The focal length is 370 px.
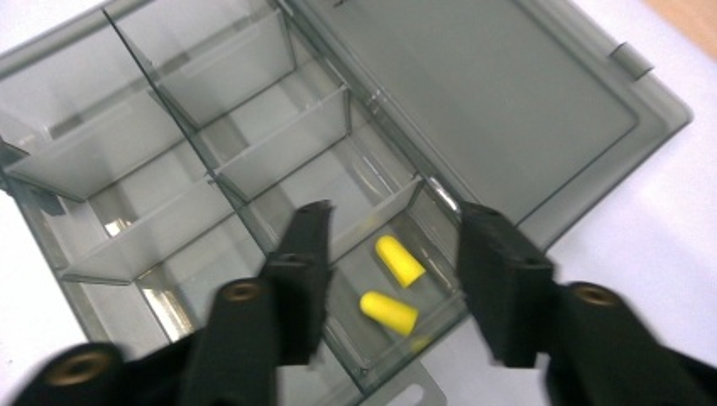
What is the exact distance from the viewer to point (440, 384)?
0.159 m

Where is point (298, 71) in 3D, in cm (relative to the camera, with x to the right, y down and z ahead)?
(-3.2, -7.1, 19.8)

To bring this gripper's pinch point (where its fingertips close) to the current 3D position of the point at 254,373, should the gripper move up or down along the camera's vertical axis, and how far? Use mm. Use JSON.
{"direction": "down", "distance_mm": 17}

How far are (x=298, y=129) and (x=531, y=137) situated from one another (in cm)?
11.7

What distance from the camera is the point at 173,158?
185 mm

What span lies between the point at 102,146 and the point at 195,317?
0.085 metres

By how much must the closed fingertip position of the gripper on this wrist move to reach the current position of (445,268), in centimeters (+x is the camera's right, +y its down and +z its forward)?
(3.2, 2.4, 5.8)

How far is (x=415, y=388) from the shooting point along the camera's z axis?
4.89 inches

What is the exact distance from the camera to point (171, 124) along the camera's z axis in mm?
174

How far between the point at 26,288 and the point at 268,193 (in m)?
0.119

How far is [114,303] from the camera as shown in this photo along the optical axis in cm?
16.8

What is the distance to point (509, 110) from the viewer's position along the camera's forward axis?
190 mm

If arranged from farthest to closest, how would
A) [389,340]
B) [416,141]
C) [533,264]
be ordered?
[416,141]
[389,340]
[533,264]

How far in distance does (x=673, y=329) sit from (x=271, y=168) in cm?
19.5

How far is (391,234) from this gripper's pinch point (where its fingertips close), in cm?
6.3

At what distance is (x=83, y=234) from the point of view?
0.176 meters

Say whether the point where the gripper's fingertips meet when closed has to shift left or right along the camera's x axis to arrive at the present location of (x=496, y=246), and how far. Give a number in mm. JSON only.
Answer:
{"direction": "right", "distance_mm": 20}

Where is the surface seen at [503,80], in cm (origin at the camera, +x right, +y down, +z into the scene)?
(7.7, -6.5, 19.5)

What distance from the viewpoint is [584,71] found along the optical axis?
19.5cm

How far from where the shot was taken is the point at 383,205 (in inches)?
5.41

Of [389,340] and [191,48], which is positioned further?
[191,48]

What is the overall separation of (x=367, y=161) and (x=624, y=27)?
6.65 inches

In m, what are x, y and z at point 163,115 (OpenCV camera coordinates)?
(-0.088, -0.039, 0.166)

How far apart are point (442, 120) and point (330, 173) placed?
0.208 feet

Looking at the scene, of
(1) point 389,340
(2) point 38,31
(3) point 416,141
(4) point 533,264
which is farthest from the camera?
(2) point 38,31

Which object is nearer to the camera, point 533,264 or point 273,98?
point 533,264

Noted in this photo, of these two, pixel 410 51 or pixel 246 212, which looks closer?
pixel 246 212
